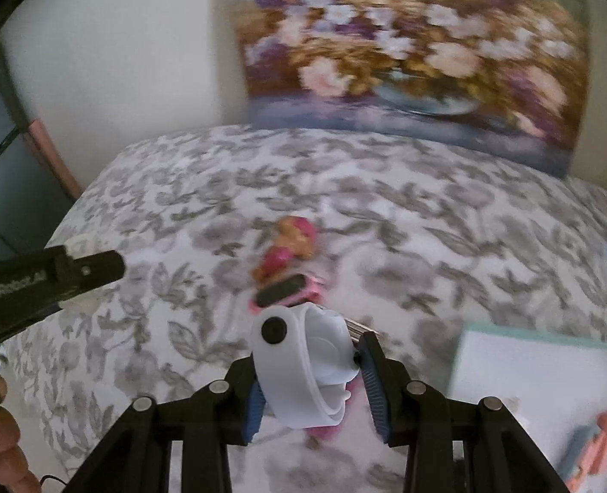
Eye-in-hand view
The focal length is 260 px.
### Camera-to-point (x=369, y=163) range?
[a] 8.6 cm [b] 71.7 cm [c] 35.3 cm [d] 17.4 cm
[c] 35.3 cm

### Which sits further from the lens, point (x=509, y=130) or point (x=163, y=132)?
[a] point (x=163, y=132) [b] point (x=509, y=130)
[a] point (x=163, y=132)

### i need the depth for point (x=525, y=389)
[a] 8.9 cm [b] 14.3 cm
[b] 14.3 cm

